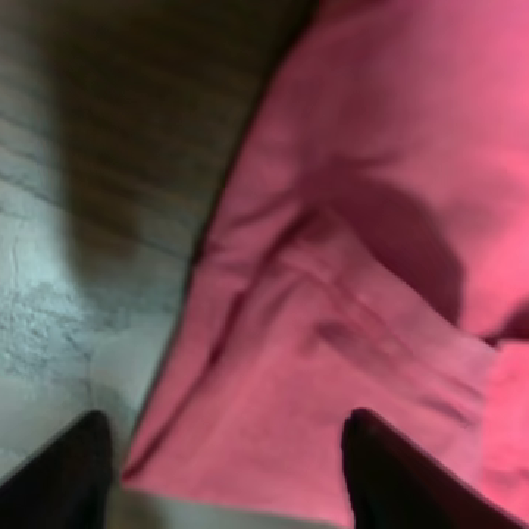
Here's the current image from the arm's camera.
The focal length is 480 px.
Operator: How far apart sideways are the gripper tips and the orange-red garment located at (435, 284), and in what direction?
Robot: Just about 6.6 centimetres to the right.
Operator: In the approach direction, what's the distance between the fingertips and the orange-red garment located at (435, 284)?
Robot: Something like 6.1 centimetres.
